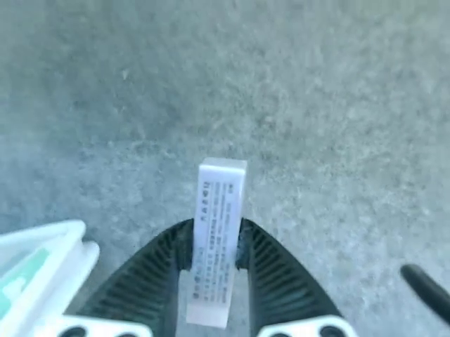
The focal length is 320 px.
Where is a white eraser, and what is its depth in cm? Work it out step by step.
Location: (216, 225)
Edges: (193, 240), (237, 245)
Size in pixels = √((237 − 193)² + (245 − 240)²) = 44 px
Real size ≈ 1.6 cm
Distance = focal length × real size ÷ size in pixels = 320 × 1.6 ÷ 44 = 11.6 cm
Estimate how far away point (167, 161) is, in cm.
19.9
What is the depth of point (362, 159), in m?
0.188
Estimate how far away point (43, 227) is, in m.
0.208
